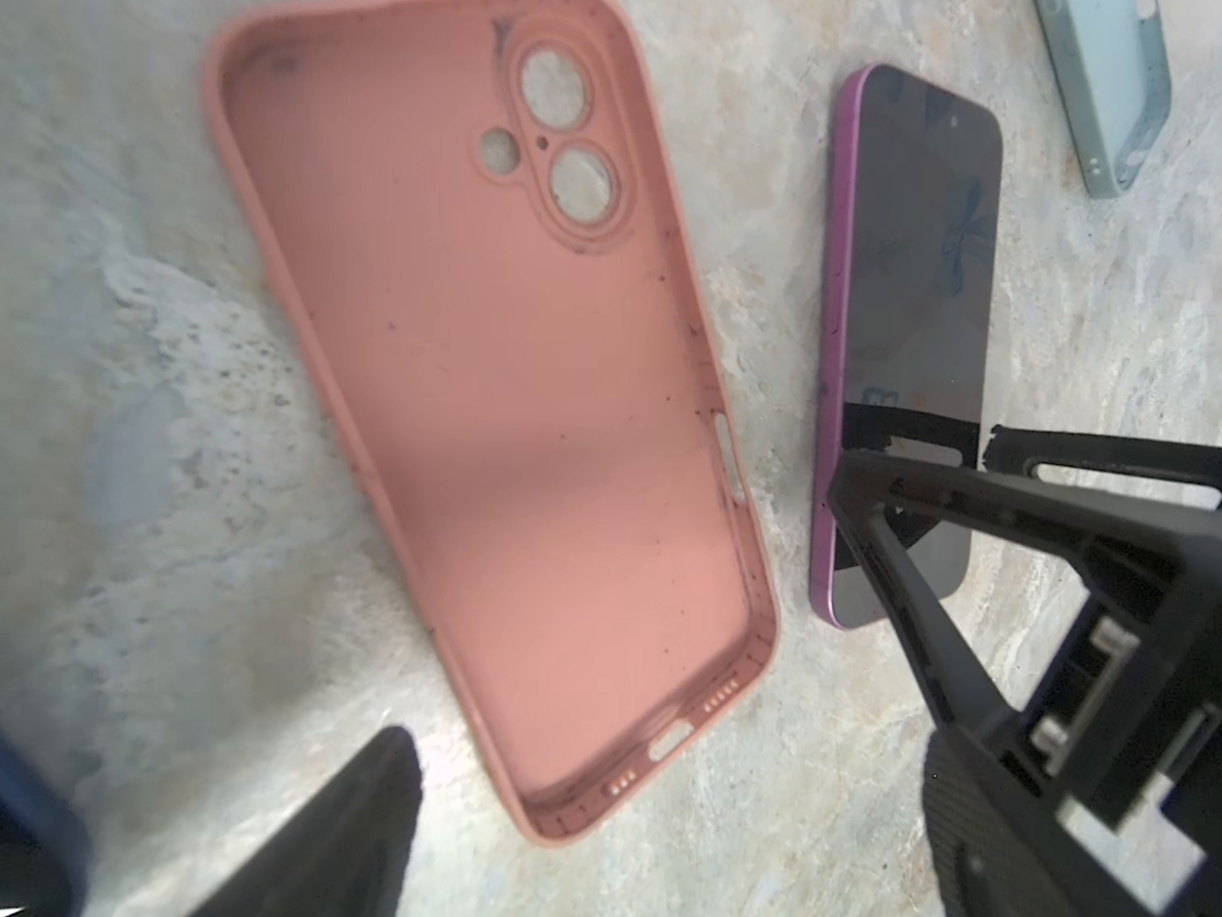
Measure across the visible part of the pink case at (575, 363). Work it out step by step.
Real size ≈ 7.9 cm
Edges: (345, 455), (707, 312)
Size in pixels = √((707 − 345)² + (455 − 312)²) = 389 px
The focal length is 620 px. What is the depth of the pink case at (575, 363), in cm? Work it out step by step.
Distance = focal length × real size / size in pixels = 620 × 7.9 / 389 = 12.6 cm
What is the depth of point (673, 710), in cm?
15.2
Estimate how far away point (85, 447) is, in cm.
8.8
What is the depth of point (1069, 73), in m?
0.234
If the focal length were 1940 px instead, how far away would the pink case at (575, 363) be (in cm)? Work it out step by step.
Distance = focal length × real size / size in pixels = 1940 × 7.9 / 389 = 39.4 cm
